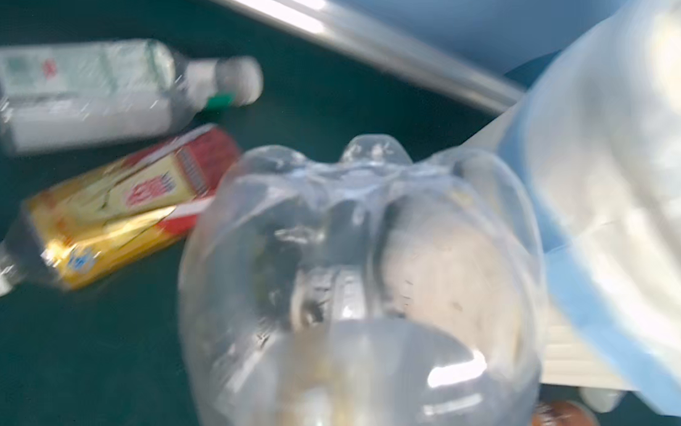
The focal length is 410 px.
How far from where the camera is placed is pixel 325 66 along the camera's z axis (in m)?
0.477

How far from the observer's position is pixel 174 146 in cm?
31.2

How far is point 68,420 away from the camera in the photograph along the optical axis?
29.8 centimetres

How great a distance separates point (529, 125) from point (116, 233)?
278 mm

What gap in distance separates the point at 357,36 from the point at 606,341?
0.331 m

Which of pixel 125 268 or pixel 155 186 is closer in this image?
pixel 155 186

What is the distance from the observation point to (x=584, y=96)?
220 mm

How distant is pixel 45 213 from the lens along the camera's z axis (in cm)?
26.7

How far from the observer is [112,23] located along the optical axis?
375 millimetres

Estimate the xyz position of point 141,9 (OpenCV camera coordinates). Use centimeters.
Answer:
(-18.7, -18.0, 39.1)

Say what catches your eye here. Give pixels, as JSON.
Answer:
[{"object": "clear bottle", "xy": [359, 325]}]

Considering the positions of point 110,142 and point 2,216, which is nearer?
point 2,216

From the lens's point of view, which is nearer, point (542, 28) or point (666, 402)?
point (666, 402)

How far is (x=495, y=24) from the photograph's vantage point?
1.477ft

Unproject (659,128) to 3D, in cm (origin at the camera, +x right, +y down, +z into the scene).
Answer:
(15.2, -3.7, 18.5)

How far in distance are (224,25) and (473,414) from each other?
1.450ft

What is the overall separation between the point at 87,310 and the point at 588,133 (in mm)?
349

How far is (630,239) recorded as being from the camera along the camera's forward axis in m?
0.209
